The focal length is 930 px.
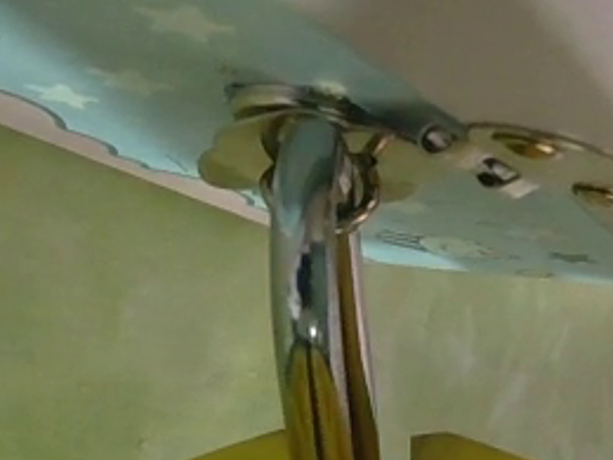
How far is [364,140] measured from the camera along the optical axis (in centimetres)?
6.6

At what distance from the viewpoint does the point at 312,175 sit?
0.063 metres

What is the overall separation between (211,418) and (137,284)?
0.093 ft

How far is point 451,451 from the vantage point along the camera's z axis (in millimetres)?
86

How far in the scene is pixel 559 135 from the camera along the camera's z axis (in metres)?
0.068

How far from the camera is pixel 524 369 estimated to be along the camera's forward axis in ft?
0.805

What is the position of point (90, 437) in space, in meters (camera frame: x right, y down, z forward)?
(-0.029, 0.027, 0.129)

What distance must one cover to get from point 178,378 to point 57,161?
1.58 inches

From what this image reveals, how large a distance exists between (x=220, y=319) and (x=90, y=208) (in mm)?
32

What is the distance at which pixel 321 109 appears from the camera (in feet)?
0.207

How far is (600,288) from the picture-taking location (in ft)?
0.943

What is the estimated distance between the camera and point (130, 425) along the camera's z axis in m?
0.135

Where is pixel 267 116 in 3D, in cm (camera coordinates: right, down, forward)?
(-0.3, -0.8, 6.4)

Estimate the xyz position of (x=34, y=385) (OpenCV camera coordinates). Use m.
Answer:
(-0.034, 0.019, 0.120)

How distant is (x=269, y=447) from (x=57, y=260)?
0.153ft

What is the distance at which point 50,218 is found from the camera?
119mm
